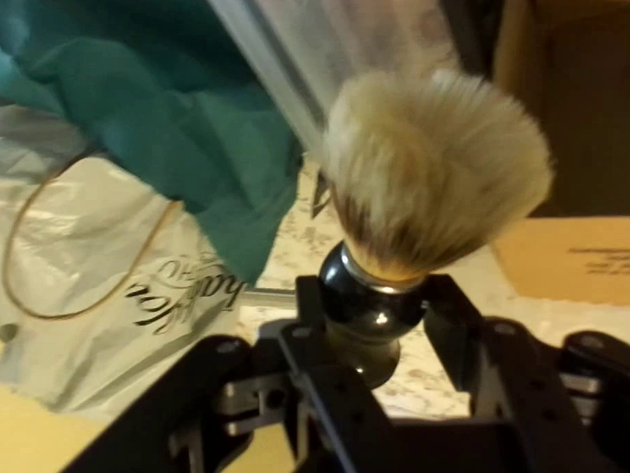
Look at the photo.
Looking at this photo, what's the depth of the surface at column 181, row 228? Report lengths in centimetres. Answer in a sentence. Looking through the camera, the surface at column 181, row 228 is about 34.7 centimetres away.
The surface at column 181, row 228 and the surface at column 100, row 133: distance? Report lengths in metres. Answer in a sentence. Measured point to point, the surface at column 181, row 228 and the surface at column 100, row 133 are 0.081 metres apart.
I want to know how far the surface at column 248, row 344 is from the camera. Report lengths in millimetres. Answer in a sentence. The camera sees the surface at column 248, row 344 at a depth of 121 millimetres.
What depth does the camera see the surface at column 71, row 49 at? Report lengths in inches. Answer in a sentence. The estimated depth of the surface at column 71, row 49 from the camera is 11.9 inches.
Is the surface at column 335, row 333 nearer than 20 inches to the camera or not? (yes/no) Yes
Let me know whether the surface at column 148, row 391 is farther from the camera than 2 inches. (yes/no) Yes
